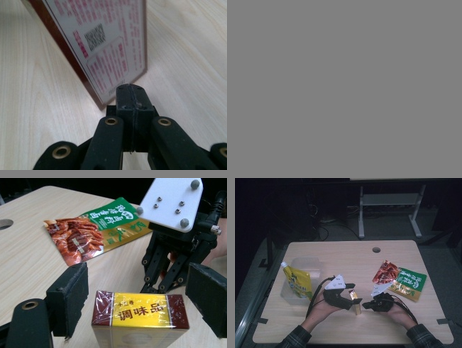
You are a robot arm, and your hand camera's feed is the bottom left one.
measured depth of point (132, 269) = 28 cm
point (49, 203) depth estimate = 46 cm
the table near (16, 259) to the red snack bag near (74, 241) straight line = 11 cm
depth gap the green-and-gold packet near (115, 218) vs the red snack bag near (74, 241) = 7 cm
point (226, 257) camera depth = 30 cm
